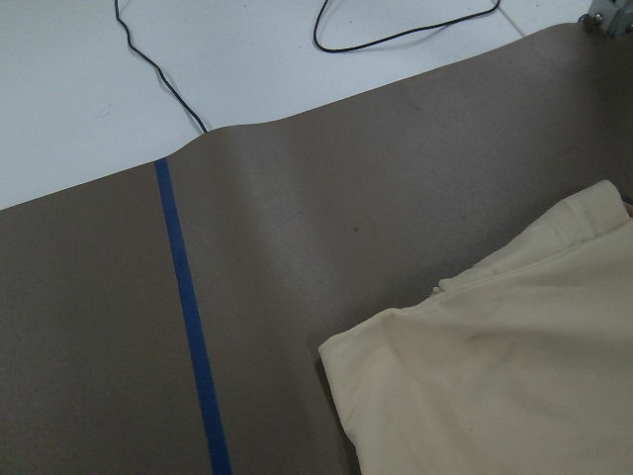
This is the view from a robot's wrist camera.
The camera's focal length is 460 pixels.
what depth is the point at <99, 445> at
26.1 centimeters.
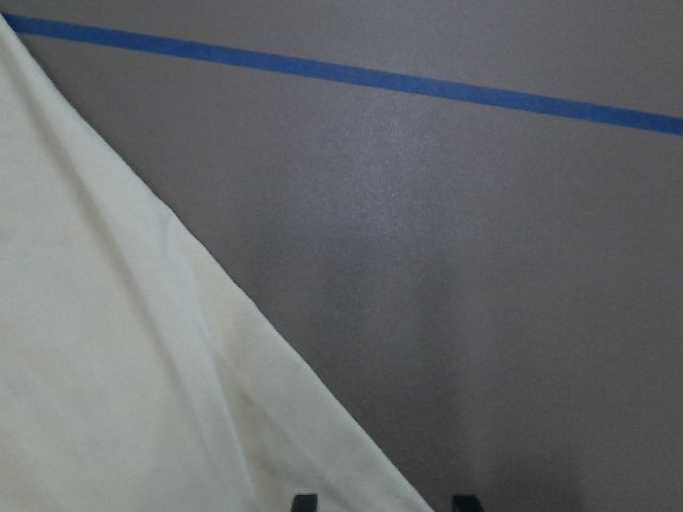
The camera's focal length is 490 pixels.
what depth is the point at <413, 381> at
17.5 centimeters.
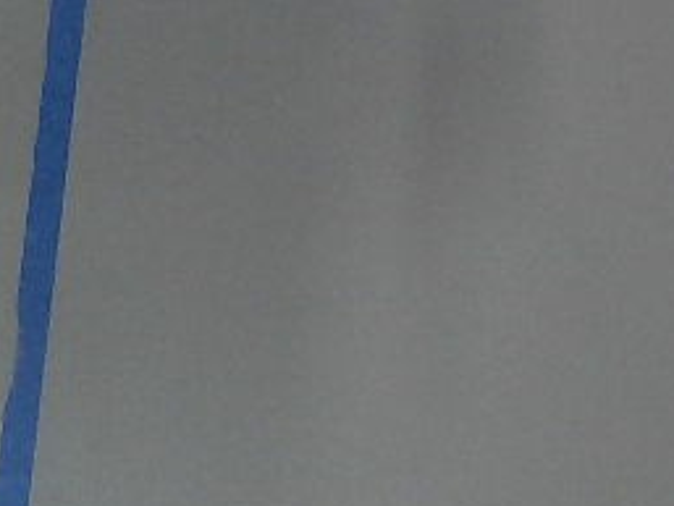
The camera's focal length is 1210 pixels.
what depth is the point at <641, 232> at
38.5 centimeters.
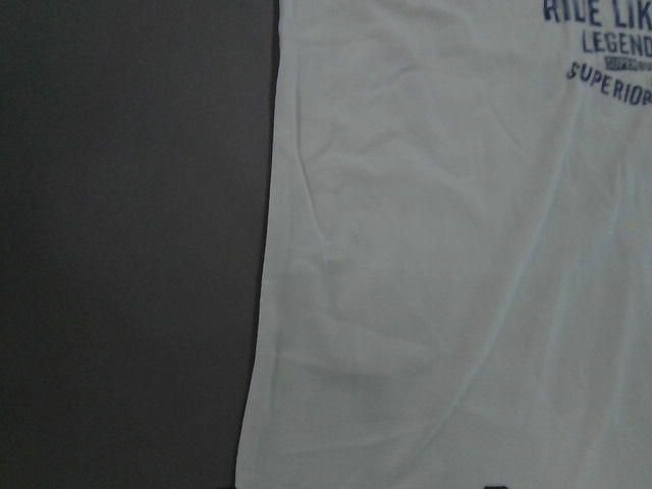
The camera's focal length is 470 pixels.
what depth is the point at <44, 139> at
20.0 centimeters.
